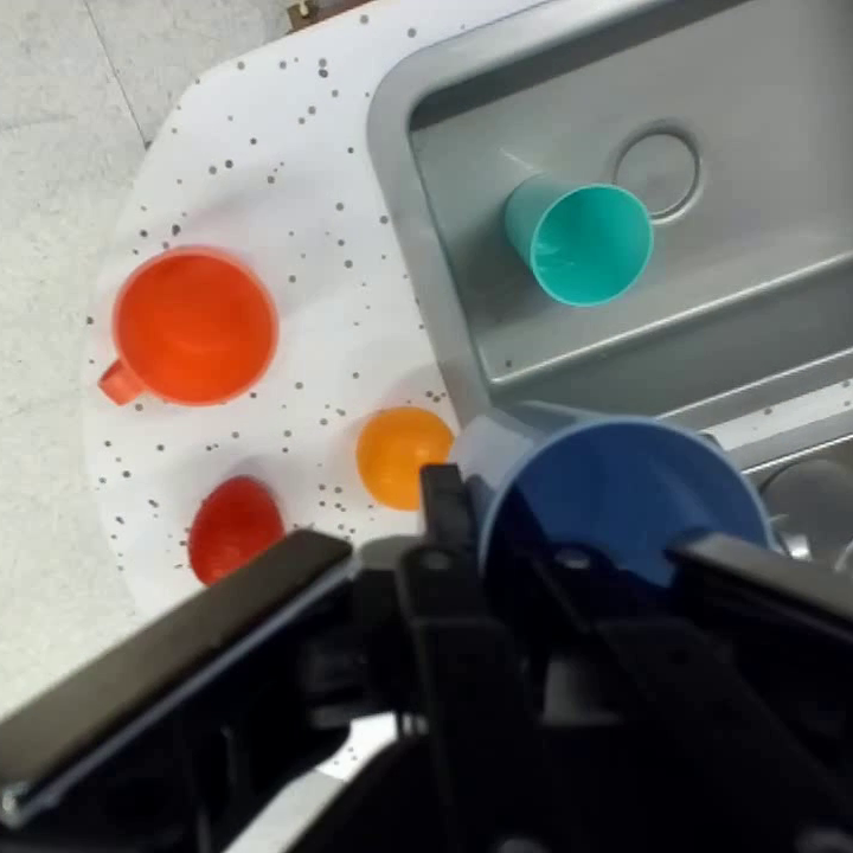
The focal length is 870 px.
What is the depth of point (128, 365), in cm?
31.6
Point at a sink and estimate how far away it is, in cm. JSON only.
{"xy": [788, 130], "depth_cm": 39.4}
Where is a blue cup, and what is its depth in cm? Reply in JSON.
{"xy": [634, 475], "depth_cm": 18.0}
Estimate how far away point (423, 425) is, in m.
0.346
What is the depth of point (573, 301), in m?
0.353
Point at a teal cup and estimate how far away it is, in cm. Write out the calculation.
Pixel: (591, 243)
Edge pixels: (567, 304), (584, 184)
Apparent span = √((584 − 567)² + (304 − 184)²) = 121 px
Real span ≈ 5.1 cm
Distance = focal length × real span / apparent span = 870 × 5.1 / 121 = 36.7 cm
